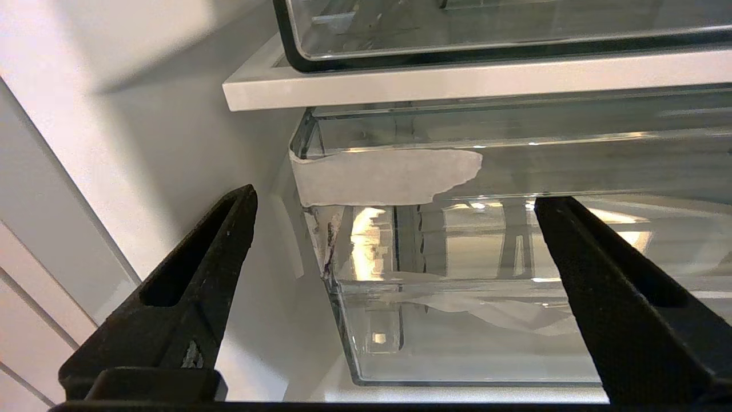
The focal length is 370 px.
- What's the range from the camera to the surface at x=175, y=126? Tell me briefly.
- 110 mm from the camera.
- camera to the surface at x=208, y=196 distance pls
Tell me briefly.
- Its depth is about 117 mm.
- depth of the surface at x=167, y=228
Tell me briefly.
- 105 mm from the camera.
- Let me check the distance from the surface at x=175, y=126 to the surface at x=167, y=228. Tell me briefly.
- Estimated: 31 mm.
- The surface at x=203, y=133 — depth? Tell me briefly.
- Close to 117 mm.
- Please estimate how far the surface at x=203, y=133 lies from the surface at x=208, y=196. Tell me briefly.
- 20 mm
